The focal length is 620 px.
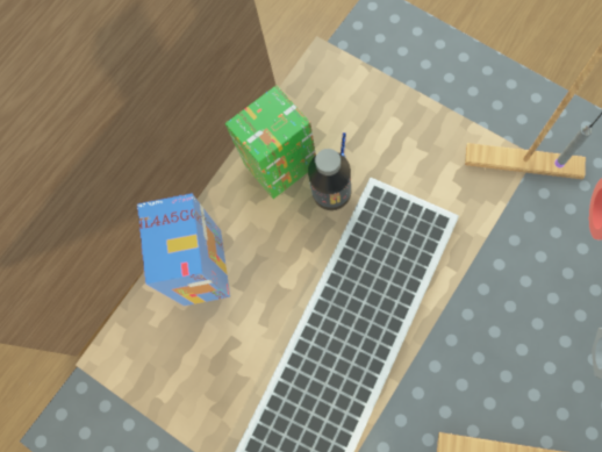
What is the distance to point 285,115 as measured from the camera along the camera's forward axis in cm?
74.6

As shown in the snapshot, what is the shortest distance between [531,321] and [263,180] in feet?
1.285

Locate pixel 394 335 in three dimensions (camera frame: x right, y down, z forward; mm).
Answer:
(118, 138, 783)

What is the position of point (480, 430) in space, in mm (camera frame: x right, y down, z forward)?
(221, 252, 759)

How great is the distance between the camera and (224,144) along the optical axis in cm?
155.6

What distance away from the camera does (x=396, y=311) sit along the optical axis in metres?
0.790

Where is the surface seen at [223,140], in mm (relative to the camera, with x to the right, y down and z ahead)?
(-189, -211, 1535)

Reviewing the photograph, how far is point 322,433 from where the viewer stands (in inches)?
29.84

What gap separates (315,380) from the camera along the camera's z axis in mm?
779

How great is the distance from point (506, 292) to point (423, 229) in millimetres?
135

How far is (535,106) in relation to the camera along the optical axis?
2.855 ft

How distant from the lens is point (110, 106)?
107.4cm

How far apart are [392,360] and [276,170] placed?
0.281m

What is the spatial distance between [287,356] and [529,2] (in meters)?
1.346

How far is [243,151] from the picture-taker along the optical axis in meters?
0.782

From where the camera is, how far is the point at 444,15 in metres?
1.692

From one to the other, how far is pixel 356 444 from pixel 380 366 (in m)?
0.097
